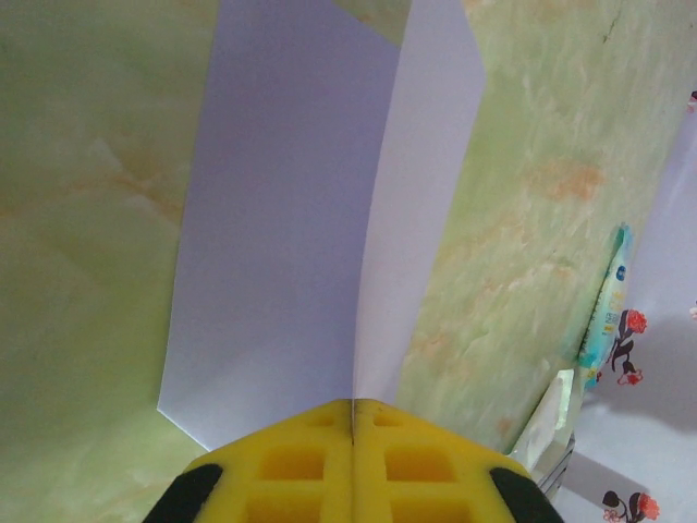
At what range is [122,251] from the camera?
3.21 inches

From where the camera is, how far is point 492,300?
0.748 feet

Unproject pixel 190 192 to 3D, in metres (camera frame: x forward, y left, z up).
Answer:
(0.088, 0.033, 0.014)

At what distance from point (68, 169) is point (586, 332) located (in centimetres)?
47.9

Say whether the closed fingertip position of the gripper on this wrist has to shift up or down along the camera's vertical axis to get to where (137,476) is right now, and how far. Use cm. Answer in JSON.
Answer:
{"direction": "down", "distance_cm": 2.0}

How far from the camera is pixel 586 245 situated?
34.1 cm

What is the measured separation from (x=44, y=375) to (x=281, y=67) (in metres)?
0.078

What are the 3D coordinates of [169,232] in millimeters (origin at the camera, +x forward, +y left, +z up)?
(87, 37, 6)

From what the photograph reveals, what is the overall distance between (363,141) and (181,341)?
6.8 cm

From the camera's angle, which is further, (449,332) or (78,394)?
(449,332)

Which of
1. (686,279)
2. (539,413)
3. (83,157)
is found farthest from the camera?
(686,279)

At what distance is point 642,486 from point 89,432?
2.335ft

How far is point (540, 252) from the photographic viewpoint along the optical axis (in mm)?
262

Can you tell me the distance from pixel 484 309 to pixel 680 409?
50.5 centimetres

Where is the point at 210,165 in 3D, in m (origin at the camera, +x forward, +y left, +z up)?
(0.090, 0.029, 0.020)

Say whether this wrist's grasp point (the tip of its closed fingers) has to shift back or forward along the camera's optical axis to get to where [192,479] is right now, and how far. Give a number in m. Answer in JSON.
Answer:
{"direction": "back", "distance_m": 0.034}

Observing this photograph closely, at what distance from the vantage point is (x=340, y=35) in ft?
0.339

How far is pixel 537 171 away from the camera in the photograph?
22.3cm

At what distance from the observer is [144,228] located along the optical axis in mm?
83

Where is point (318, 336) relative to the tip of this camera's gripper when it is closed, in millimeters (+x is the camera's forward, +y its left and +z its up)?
(30, 10, 8)

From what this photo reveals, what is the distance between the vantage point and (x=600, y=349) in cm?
42.7

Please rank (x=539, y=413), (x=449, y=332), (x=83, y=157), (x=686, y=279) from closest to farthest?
(x=83, y=157), (x=449, y=332), (x=539, y=413), (x=686, y=279)

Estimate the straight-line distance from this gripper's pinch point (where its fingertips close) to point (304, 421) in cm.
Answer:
1.9

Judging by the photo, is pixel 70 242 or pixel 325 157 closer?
pixel 70 242

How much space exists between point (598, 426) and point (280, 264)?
26.20 inches

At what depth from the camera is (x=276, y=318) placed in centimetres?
11.1

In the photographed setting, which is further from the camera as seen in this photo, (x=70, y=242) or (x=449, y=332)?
(x=449, y=332)
